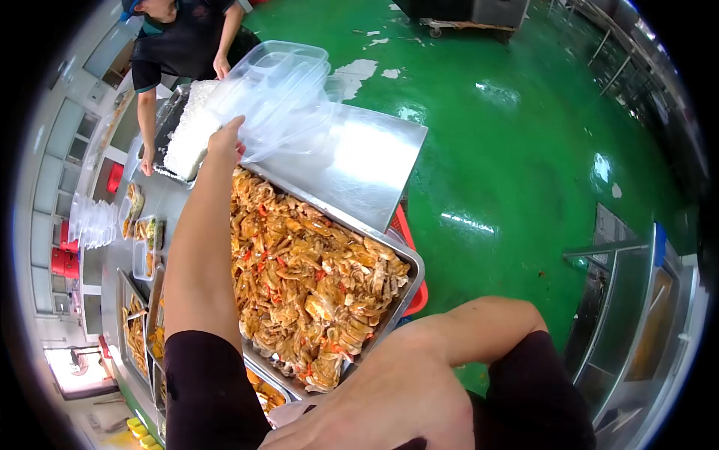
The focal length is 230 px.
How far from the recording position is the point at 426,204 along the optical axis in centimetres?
134.2

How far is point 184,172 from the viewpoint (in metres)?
0.530

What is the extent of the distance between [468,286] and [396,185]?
1.048m

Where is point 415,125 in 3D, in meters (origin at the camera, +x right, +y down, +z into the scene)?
(0.113, -0.246, 0.470)

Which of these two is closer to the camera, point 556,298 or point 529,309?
point 529,309

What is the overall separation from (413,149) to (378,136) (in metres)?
0.085

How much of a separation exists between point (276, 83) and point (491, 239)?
4.300 feet

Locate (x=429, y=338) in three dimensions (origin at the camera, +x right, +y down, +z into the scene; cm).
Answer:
(3.8, 6.2, 12.3)

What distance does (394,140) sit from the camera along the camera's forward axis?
1.552ft

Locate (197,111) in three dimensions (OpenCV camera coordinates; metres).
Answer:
(-0.579, -0.424, 0.546)

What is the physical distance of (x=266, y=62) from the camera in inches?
15.74

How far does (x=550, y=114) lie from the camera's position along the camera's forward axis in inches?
53.35

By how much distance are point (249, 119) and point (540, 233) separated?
62.75 inches

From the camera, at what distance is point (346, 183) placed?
1.559 ft

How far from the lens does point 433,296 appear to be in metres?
1.326

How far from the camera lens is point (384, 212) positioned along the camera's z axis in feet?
1.466

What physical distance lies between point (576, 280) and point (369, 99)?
6.660 ft

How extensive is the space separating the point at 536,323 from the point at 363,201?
37.0 cm

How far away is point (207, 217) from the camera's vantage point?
0.204m
